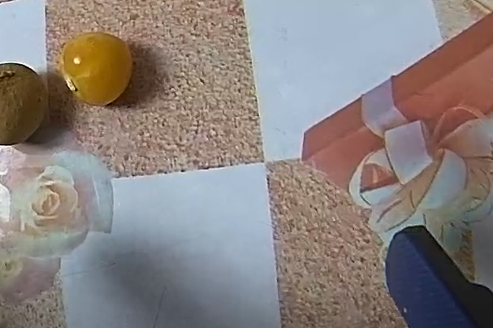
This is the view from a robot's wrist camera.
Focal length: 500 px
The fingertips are 2 cm off the table.
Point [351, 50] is 0 cm above the table.
